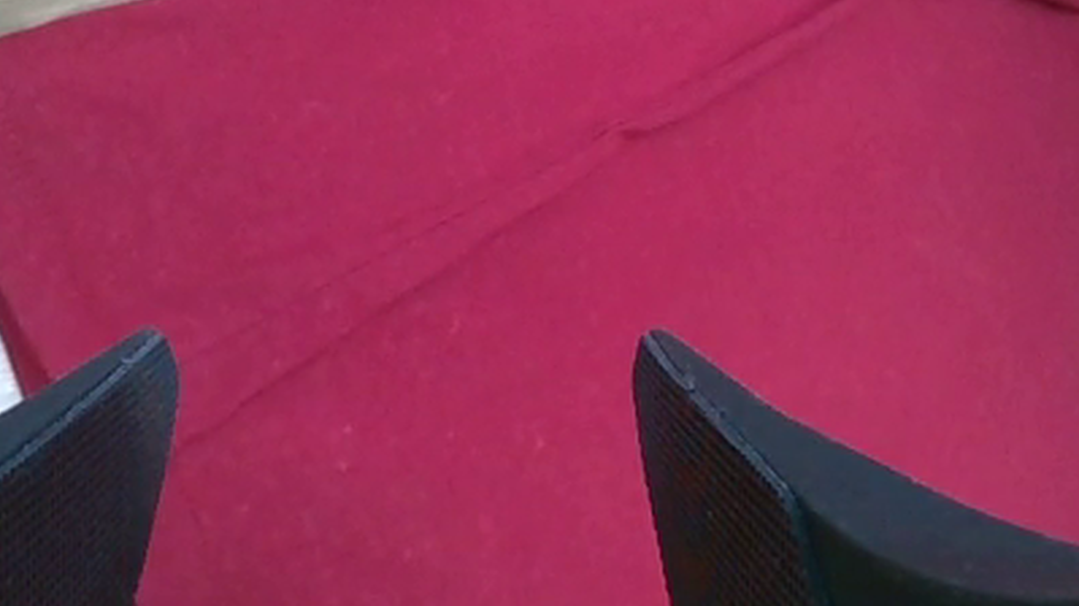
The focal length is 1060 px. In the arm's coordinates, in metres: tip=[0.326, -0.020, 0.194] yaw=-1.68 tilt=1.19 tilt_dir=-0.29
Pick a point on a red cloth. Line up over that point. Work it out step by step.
Red cloth: pixel (842, 90)
Where the gripper would land: (169, 439)
Error right in the image ≈ 0.269 m
Error up in the image ≈ 0.152 m
Image right, in the arm's axes = (cos(yaw), sin(yaw)) = (cos(-1.68), sin(-1.68)) = (-0.109, -0.994)
Image up, in the arm's axes = (-sin(yaw), cos(yaw)) = (0.994, -0.109)
Move = error right · image right + error up · image up = 0.269 · (-0.109, -0.994) + 0.152 · (0.994, -0.109) = (0.122, -0.284) m
Goal = tip + move = (0.326, -0.020) + (0.122, -0.284) = (0.448, -0.304) m
Distance to move = √(0.122² + (-0.284)²) = 0.309 m
Already lined up (within 0.02 m)? 0.309 ≥ 0.02, so no
